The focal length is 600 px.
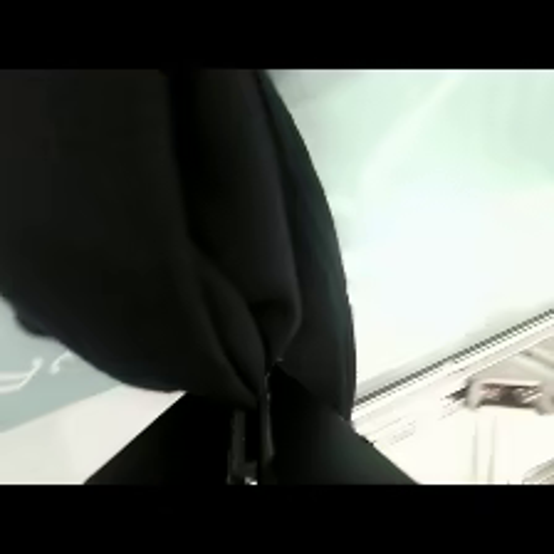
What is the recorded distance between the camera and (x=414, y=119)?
244mm

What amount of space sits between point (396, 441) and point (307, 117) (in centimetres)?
18.2

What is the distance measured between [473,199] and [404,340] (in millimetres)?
74

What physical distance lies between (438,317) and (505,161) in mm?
81

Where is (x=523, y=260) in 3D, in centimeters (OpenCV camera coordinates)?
(13.9, -1.3, 31.2)

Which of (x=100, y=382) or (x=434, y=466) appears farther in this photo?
(x=434, y=466)

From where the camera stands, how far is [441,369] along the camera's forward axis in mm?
312

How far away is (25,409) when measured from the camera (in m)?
0.21

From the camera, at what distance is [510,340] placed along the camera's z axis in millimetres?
331

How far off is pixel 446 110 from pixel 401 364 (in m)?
0.12

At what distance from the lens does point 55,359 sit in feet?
0.68

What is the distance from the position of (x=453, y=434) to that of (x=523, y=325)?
7.3 centimetres

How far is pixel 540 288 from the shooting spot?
0.33 m

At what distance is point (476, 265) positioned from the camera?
0.30 metres

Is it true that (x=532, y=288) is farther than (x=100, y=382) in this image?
Yes

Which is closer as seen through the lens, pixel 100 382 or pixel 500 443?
pixel 100 382

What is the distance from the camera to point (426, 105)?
9.63 inches

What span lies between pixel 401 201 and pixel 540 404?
19.3 centimetres

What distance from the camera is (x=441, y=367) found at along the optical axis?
1.019 ft

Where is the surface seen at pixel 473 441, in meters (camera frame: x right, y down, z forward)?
(0.127, 0.091, 0.349)

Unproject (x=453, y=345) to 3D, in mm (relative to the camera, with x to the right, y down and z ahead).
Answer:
(102, 31, 309)
